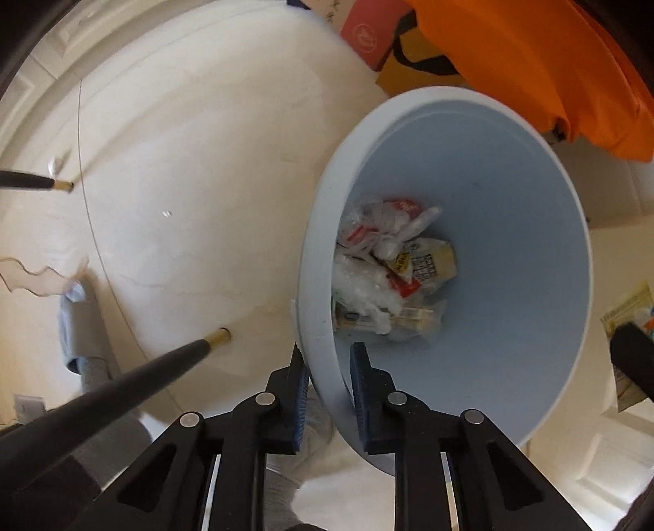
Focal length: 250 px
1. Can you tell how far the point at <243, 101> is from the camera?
26.4 cm.
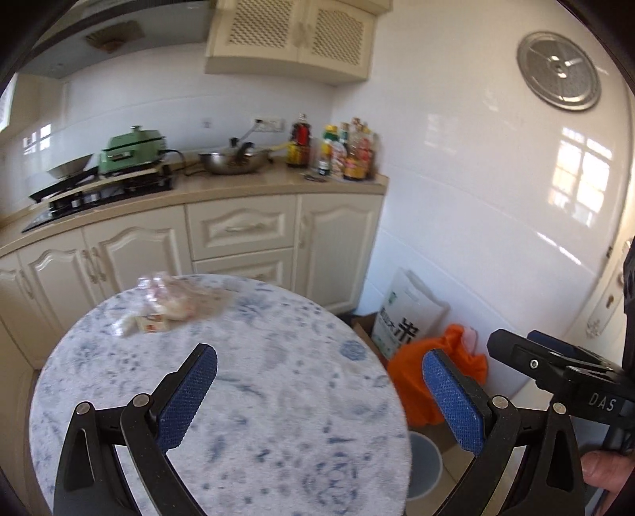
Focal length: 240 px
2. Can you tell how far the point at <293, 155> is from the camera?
115.5 cm.
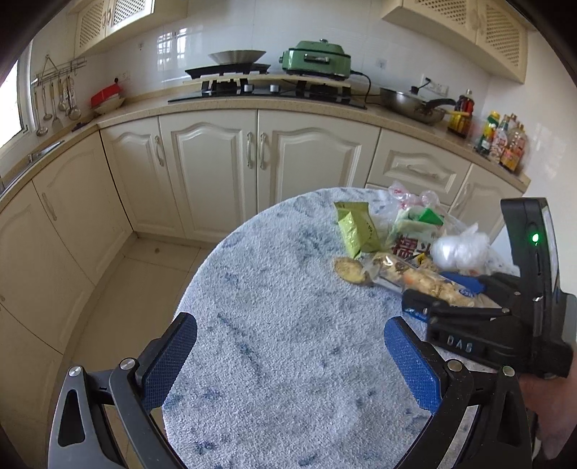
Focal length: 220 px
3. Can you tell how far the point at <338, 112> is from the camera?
58.9 cm.
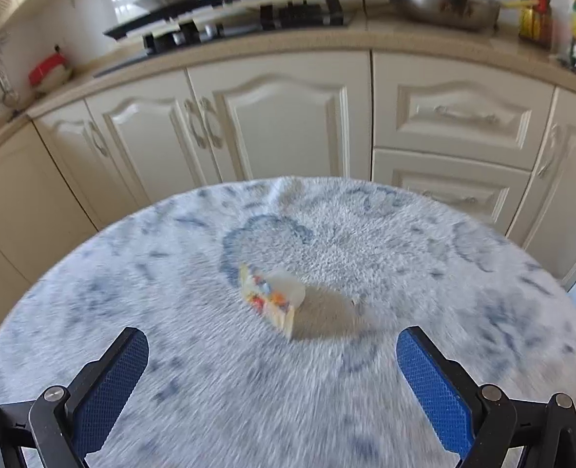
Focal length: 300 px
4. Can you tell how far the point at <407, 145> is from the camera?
58.9 cm.
